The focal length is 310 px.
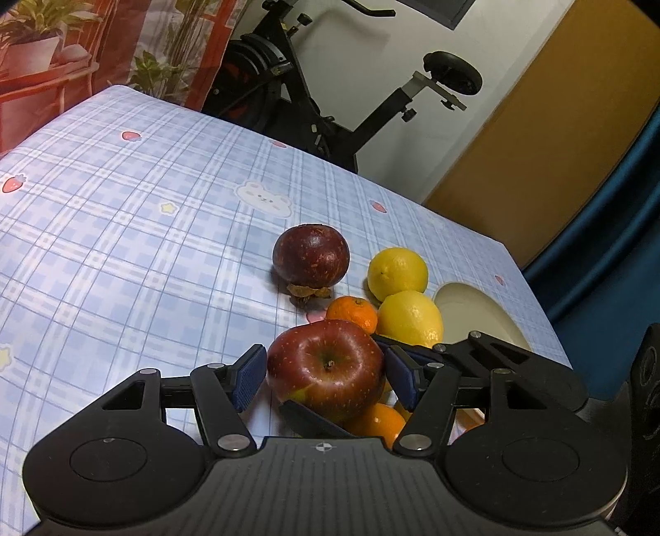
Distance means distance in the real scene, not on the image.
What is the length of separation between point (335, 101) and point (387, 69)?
0.275 m

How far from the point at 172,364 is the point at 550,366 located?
0.217 m

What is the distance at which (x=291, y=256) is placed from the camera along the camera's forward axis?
21.2cm

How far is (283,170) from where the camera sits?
37.6 cm

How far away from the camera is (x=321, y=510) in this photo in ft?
0.130

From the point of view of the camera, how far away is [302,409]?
117 mm

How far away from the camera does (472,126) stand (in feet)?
3.418

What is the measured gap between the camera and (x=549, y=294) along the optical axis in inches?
23.89

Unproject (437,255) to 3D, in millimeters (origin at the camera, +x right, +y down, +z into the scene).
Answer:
(164, -27, 419)

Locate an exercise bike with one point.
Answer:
(311, 106)

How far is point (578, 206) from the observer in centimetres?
52.6

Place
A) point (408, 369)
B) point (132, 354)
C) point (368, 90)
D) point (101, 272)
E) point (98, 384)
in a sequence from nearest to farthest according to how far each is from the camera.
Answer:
point (408, 369) → point (98, 384) → point (132, 354) → point (101, 272) → point (368, 90)

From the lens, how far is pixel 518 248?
650 mm

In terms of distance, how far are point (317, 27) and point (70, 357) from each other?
1.435 metres

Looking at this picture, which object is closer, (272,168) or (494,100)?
(272,168)

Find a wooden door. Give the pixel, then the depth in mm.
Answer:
[549, 124], 474 mm

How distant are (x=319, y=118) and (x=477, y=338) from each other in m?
0.819

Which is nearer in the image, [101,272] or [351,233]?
[101,272]

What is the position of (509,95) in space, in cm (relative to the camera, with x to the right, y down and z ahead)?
(40.0, -38.4, 48.7)
